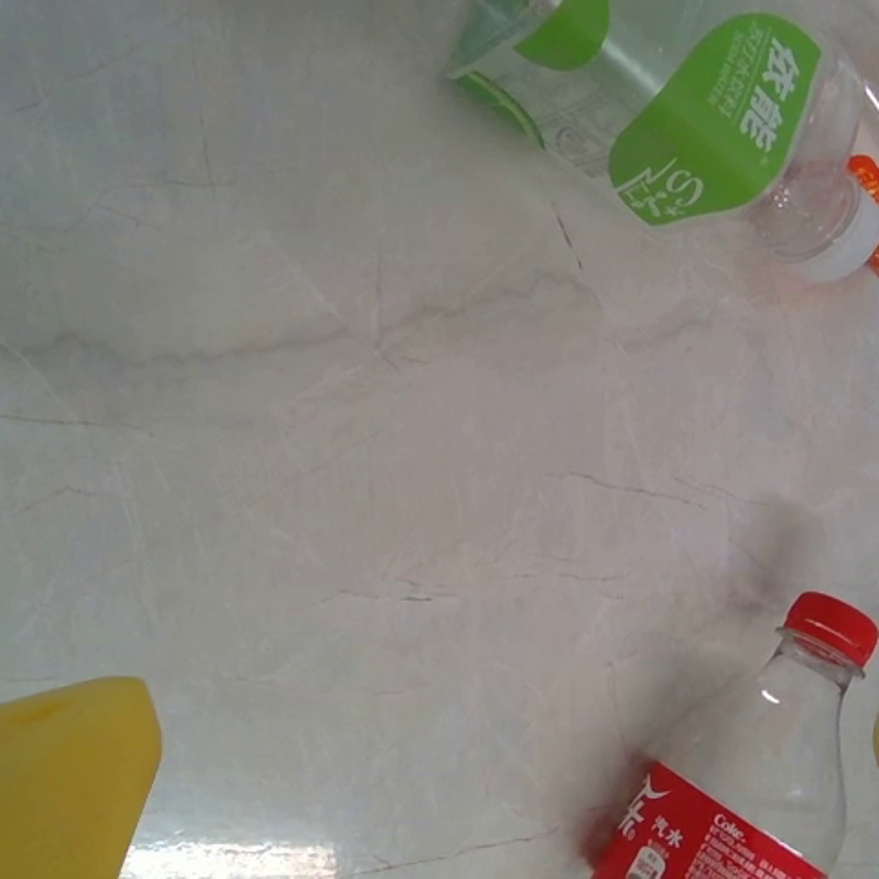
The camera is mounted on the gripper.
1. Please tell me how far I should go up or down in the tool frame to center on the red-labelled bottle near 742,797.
down 0.125 m
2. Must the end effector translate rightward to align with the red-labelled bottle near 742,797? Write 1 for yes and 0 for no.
1
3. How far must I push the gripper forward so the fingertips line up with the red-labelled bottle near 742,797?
approximately 0.083 m
